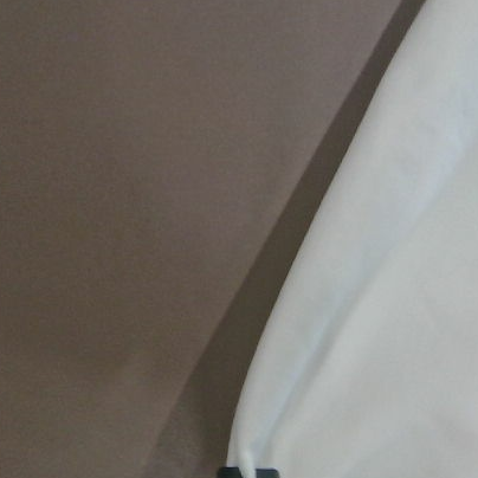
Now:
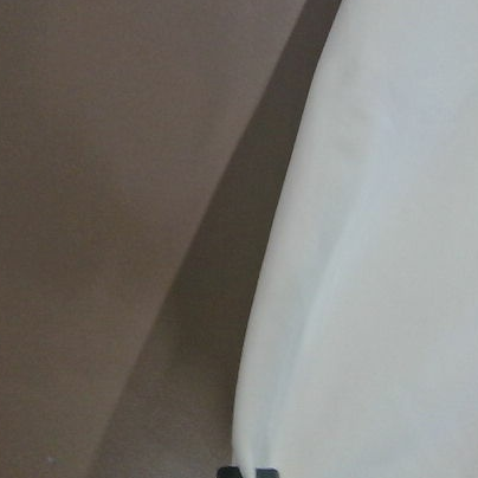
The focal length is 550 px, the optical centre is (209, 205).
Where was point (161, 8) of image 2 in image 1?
[217, 18]
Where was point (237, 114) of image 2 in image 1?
[292, 145]
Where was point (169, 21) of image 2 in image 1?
[225, 33]
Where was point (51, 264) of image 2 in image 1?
[62, 300]
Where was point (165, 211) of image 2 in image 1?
[199, 250]
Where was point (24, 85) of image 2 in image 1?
[52, 91]
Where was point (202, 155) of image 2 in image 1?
[248, 189]
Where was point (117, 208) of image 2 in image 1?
[145, 242]
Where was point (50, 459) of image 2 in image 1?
out of view
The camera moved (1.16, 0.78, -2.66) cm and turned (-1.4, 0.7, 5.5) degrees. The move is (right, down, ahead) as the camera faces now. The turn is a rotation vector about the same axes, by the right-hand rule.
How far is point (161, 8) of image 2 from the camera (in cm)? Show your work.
Match in image 1: (217, 18)
Lens distortion: small
Corrected for the turn = (217, 18) rotated by (1.4, -0.7, -5.5) degrees = (192, 3)
Parallax in x = 192 - 161 = 31 px
Pixels from centre = 192 - 209 = -17 px
Depth = (focal length * move right - pixels from centre * move ahead) / parallax = (550 * 1.16 - (-17) * (-2.66)) / 31 = (638 - 45.22) / 31 = 592.78 / 31 = 19.1 cm
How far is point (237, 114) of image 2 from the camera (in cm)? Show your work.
Match in image 1: (292, 145)
Lens distortion: small
Corrected for the turn = (292, 145) rotated by (1.4, -0.7, -5.5) degrees = (279, 124)
Parallax in x = 279 - 237 = 42 px
Pixels from centre = 279 - 209 = 70 px
Depth = (focal length * move right - pixels from centre * move ahead) / parallax = (550 * 1.16 - 70 * (-2.66)) / 42 = (638 - (-186.2)) / 42 = 824.2 / 42 = 19.6 cm
